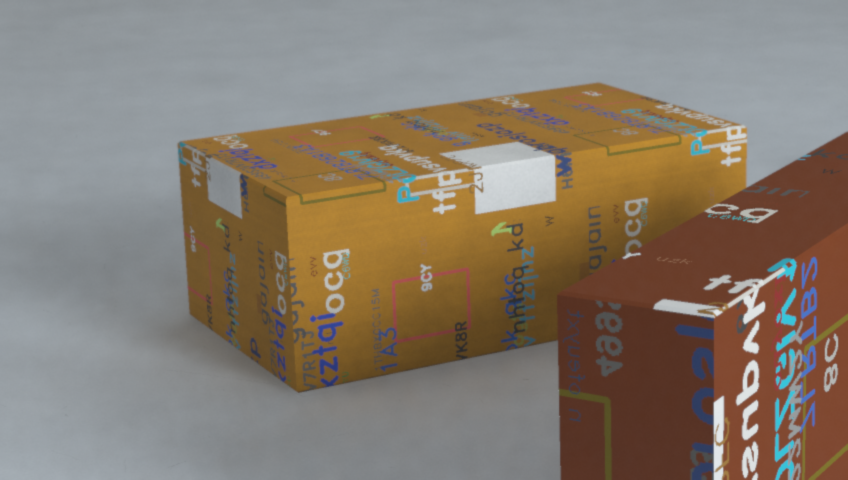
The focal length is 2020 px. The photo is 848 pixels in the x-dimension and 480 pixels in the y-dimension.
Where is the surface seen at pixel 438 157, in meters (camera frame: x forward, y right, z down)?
(0.648, 0.005, -0.026)

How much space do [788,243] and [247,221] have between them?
8.54 inches

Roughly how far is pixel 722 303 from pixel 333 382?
21.9 cm

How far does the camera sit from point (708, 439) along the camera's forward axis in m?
0.430

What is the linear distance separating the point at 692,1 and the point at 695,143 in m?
0.666

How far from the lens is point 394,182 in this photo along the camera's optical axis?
620mm

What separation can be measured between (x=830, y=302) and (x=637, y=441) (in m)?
0.070

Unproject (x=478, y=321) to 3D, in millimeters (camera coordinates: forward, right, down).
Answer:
(645, 17, 26)

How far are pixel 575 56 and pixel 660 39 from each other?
69 millimetres

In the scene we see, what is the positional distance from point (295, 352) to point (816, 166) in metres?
0.172

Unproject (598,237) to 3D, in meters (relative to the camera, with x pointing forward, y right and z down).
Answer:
(0.659, 0.057, -0.001)

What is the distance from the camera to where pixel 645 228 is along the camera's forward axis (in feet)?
2.187

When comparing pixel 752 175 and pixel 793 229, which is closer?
pixel 793 229

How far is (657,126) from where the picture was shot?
26.75 inches

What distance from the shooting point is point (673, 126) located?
26.71 inches

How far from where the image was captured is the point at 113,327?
0.693 meters

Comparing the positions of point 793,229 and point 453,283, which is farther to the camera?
point 453,283

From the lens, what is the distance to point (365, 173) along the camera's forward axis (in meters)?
0.630

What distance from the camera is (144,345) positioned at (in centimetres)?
67.2

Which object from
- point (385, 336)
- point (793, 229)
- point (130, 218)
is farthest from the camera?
point (130, 218)

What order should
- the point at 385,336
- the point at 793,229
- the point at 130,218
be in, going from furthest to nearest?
the point at 130,218 > the point at 385,336 > the point at 793,229

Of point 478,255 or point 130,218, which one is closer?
point 478,255

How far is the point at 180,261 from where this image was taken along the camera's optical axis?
2.522ft
